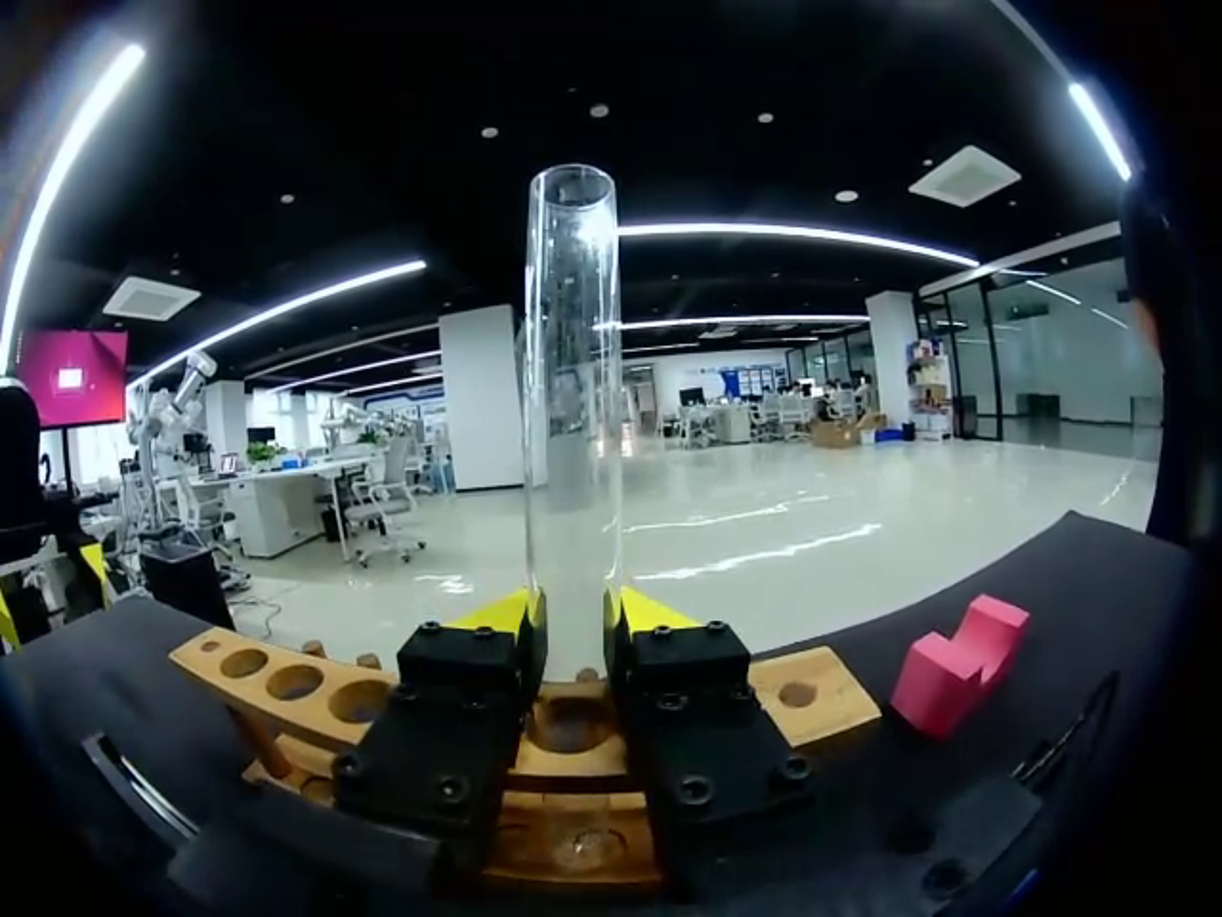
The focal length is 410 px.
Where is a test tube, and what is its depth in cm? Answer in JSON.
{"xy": [569, 362], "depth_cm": 9.0}
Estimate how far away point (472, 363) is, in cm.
493.1
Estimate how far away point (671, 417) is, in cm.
568.1
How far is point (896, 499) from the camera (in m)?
2.674
